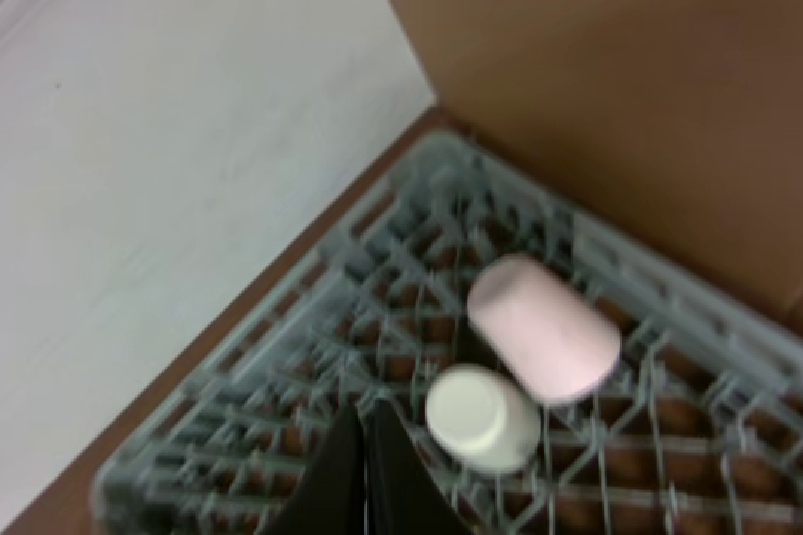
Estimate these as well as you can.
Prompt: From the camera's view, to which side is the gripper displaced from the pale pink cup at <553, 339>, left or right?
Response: left

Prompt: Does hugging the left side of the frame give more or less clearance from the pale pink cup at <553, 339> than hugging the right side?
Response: more

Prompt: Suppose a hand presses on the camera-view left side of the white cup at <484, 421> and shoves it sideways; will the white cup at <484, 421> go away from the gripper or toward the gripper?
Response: away from the gripper

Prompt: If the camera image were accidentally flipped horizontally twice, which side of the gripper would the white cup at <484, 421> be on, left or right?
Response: right

